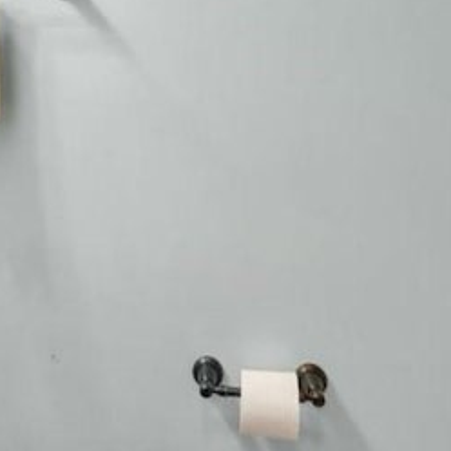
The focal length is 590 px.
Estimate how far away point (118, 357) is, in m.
1.072
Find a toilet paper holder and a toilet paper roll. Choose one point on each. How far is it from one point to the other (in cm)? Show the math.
Toilet paper holder: at (216, 384), depth ≈ 102.5 cm
Toilet paper roll: at (268, 404), depth ≈ 96.4 cm
Difference across the image ≈ 8.2 cm
Depth difference = 102.5 - 96.4 = 6.1 cm
Total distance = sqrt(difference across the image^2 + depth difference^2) = sqrt(8.2^2 + 6.1^2) = 10.2 cm
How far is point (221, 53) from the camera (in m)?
1.038
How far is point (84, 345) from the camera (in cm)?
107.9
